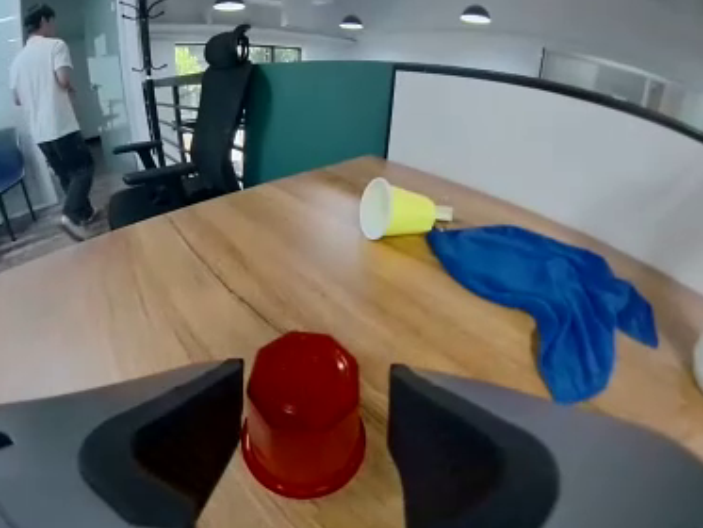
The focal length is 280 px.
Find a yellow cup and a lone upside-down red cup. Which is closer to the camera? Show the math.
Yellow cup: pixel (404, 212), depth ≈ 31.5 cm
Lone upside-down red cup: pixel (306, 396), depth ≈ 10.0 cm
Depths: 10.0 < 31.5
Answer: lone upside-down red cup
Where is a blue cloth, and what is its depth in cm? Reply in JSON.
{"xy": [551, 291], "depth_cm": 23.5}
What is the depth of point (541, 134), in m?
0.386
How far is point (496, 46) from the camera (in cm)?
398.4
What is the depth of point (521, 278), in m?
0.255
